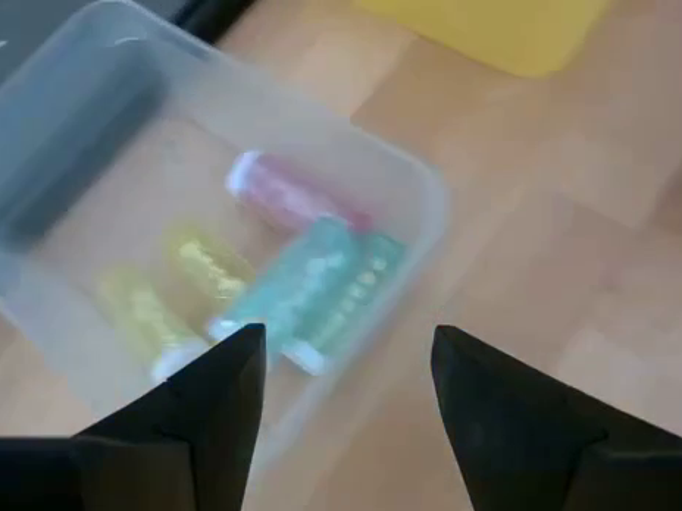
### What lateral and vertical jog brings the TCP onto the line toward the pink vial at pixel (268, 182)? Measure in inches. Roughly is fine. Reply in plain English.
To point right at the pink vial at pixel (268, 182), I need to shift 1 in to the left and 1 in up.

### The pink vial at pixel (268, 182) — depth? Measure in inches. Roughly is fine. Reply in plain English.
Seen from the camera, the pink vial at pixel (268, 182) lies at a depth of 8 in.

